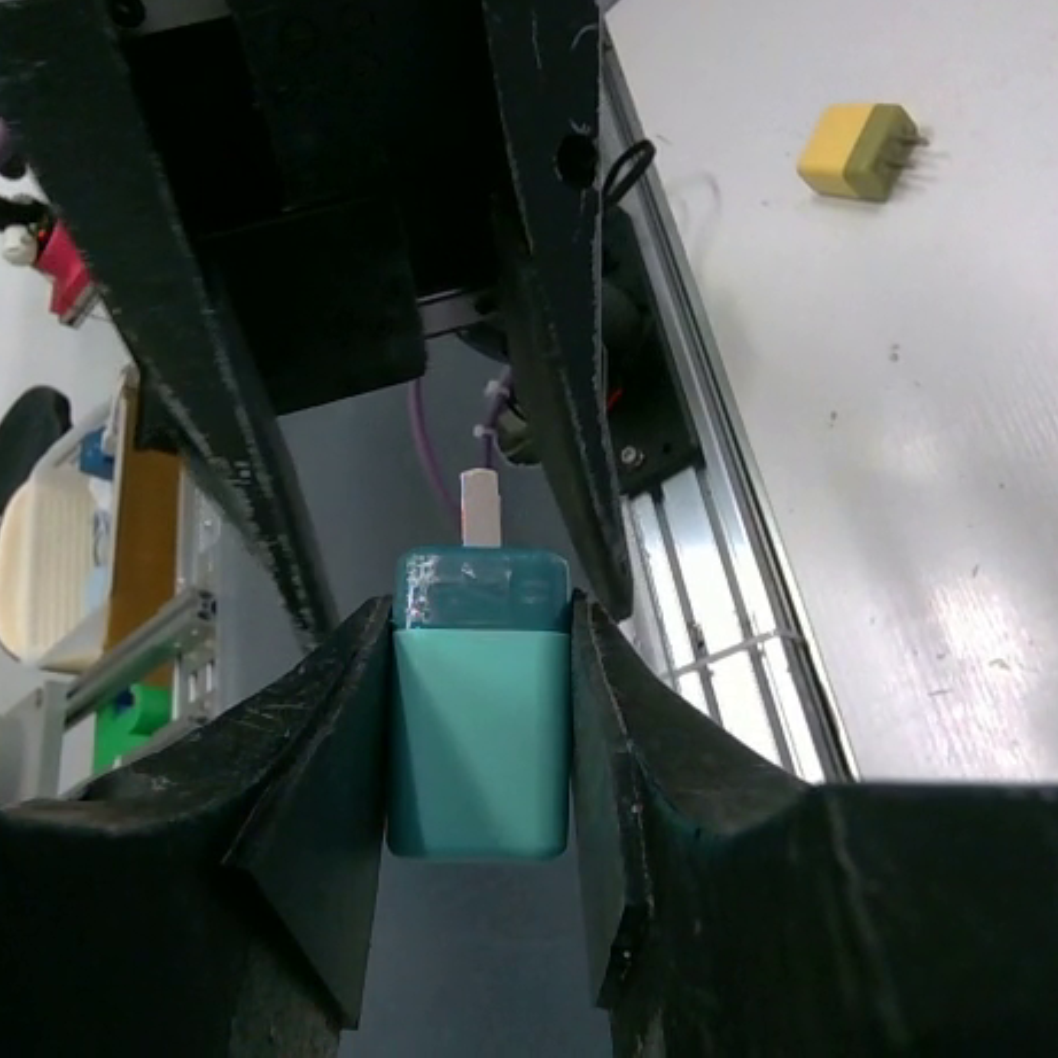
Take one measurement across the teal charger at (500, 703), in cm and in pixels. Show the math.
True size ≈ 1.9 cm
Edges: (393, 701), (570, 705)
Size in pixels = √((570 − 393)² + (705 − 701)²) = 177 px
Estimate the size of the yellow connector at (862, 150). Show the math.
True size ≈ 4.8 cm
Edges: (818, 127), (899, 170)
Size in pixels = √((899 − 818)² + (170 − 127)²) = 92 px
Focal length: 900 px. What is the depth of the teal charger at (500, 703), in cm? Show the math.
Depth = focal length × true size ÷ size in pixels = 900 × 1.9 ÷ 177 = 9.7 cm
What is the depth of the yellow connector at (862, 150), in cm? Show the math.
Depth = focal length × true size ÷ size in pixels = 900 × 4.8 ÷ 92 = 47.0 cm
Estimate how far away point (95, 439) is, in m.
1.34
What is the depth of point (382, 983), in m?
0.07
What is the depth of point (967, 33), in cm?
45.4
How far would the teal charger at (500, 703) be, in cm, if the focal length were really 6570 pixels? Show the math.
Depth = focal length × true size ÷ size in pixels = 6570 × 1.9 ÷ 177 = 70.5 cm
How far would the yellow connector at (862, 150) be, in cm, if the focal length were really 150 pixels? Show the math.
Depth = focal length × true size ÷ size in pixels = 150 × 4.8 ÷ 92 = 7.8 cm
